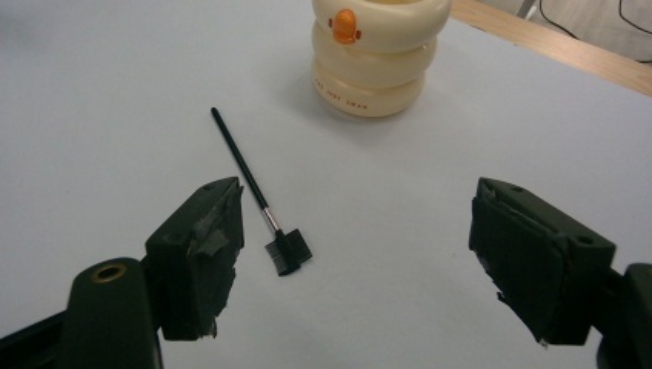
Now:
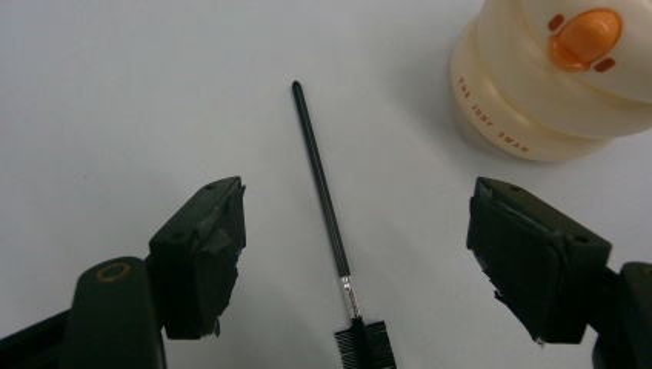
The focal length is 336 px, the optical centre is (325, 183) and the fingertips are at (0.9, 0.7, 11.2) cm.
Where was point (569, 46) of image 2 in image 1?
[340, 31]
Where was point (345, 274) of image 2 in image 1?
[265, 206]
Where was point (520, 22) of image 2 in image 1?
[322, 32]
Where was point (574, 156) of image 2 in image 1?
[409, 103]
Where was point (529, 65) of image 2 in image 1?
[336, 51]
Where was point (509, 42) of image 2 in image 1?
[324, 44]
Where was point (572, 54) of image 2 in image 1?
[343, 34]
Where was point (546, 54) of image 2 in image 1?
[336, 40]
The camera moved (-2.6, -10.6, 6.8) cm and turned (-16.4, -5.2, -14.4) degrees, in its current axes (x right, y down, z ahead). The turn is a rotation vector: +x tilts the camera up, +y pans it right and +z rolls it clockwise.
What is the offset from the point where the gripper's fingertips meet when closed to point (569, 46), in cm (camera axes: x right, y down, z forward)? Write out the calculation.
Same point in image 1: (340, 31)
Lens distortion: small
Without the rotation = (340, 31) rotated by (16.4, 5.2, 14.4) degrees = (436, -93)
Parallax in y = -93 - 46 = -139 px
Pixels from centre = -93 - 183 = -276 px
Depth = (focal length * move down - pixels from centre * move ahead) / parallax = (336 * (-10.6) - (-276) * 6.8) / (-139) = (-3561.6 - (-1876.8)) / (-139) = -1684.8 / (-139) = 12.1 cm
Right of the camera = (x - centre x) * depth / focal length = (569 - 325) * 12.1 / 336 = 8.8 cm
Down from the camera = (y - centre y) * depth / focal length = (46 - 183) * 12.1 / 336 = -4.9 cm
Offset = (right, down, depth) - fingertips = (8.8, -4.9, 12.1) - (0.9, 0.7, 11.2) = (7.9, -5.6, 0.9) cm
Is that point where the fingertips would close? no
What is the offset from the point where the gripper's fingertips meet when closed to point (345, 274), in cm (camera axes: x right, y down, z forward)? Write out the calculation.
Same point in image 1: (265, 206)
Lens distortion: small
Without the rotation = (265, 206) rotated by (16.4, 5.2, 14.4) degrees = (303, 98)
Parallax in y = 98 - 274 = -176 px
Pixels from centre = 98 - 183 = -85 px
Depth = (focal length * move down - pixels from centre * move ahead) / parallax = (336 * (-10.6) - (-85) * 6.8) / (-176) = (-3561.6 - (-578)) / (-176) = -2983.6 / (-176) = 17.0 cm
Right of the camera = (x - centre x) * depth / focal length = (345 - 325) * 17.0 / 336 = 1.0 cm
Down from the camera = (y - centre y) * depth / focal length = (274 - 183) * 17.0 / 336 = 4.6 cm
Offset = (right, down, depth) - fingertips = (1.0, 4.6, 17.0) - (0.9, 0.7, 11.2) = (0.1, 3.9, 5.8) cm
Is that point where the fingertips would close? no
